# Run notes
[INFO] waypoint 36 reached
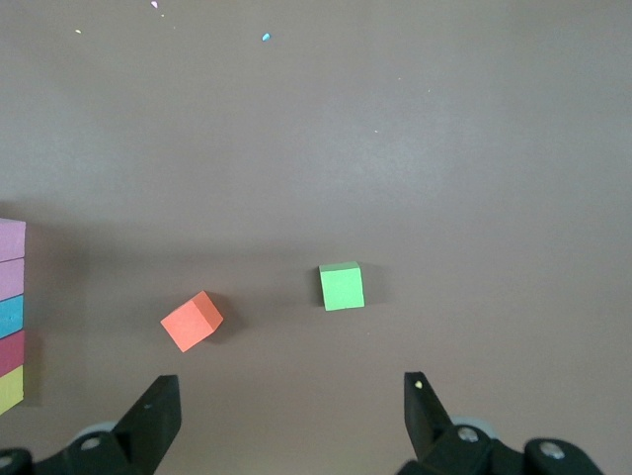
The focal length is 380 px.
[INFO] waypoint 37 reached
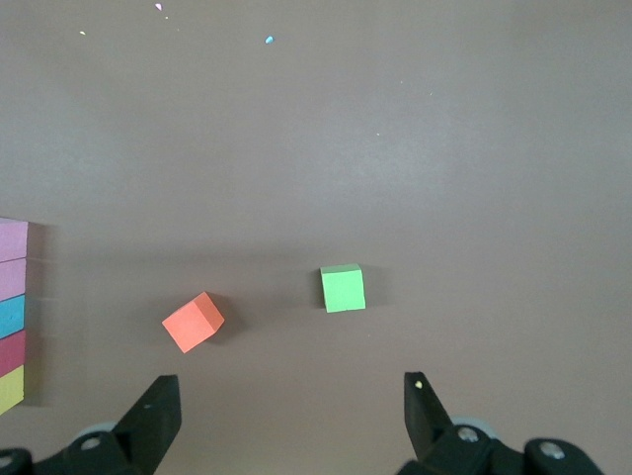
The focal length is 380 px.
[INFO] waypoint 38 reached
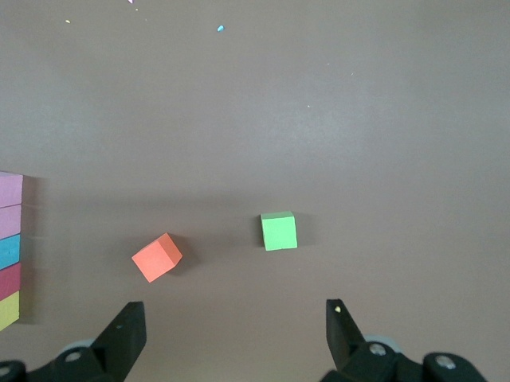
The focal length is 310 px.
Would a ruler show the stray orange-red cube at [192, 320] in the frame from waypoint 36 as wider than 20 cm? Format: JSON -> {"result": false}
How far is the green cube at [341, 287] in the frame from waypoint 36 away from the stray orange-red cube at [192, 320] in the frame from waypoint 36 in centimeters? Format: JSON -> {"result_cm": 23.2}
